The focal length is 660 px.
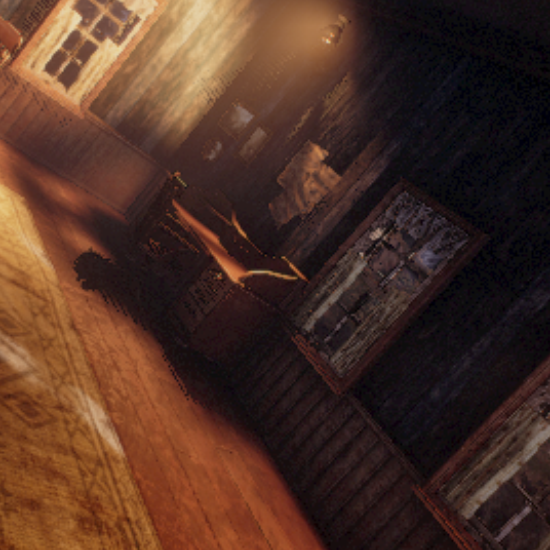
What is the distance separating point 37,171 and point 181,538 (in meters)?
5.06

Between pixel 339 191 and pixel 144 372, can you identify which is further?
pixel 339 191

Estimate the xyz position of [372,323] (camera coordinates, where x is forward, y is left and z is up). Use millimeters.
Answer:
(5565, -760, -362)

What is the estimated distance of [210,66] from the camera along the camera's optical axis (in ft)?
26.7

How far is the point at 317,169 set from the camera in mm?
6776

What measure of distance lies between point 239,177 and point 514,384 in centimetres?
389

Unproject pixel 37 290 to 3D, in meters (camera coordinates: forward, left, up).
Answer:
(4.62, 1.73, -0.10)

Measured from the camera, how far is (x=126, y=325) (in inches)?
217

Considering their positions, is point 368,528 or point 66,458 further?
point 368,528

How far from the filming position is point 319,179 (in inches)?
264

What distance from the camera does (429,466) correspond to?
489 cm

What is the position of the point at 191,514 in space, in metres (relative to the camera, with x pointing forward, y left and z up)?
(3.92, 0.51, -1.36)

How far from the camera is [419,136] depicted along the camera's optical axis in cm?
614

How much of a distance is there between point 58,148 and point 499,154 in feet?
16.4

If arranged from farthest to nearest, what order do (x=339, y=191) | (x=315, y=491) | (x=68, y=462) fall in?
(x=339, y=191) > (x=315, y=491) > (x=68, y=462)

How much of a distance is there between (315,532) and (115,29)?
47380mm

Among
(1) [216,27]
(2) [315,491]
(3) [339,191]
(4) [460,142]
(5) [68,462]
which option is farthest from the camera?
(1) [216,27]

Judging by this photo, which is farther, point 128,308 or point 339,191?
point 339,191

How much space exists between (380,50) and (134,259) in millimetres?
3461

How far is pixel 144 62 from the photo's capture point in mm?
7682

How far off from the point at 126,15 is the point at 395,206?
48.3 meters

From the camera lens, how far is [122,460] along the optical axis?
3.73m

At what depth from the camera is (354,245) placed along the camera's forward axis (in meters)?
6.03
